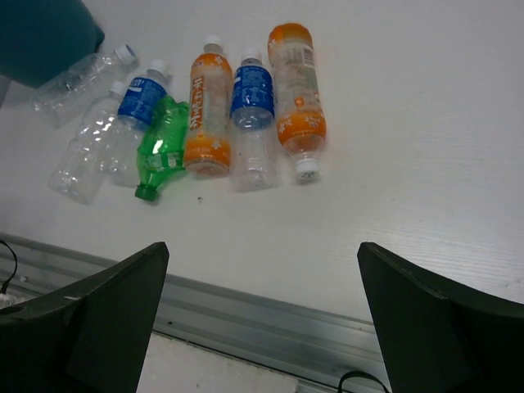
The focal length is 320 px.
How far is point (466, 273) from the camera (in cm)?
34.7
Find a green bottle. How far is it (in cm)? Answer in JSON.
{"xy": [160, 151], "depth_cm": 45.9}
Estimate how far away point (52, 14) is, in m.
0.540
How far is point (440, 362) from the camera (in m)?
0.079
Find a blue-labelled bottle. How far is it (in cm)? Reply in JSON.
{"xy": [254, 172], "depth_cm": 45.6}
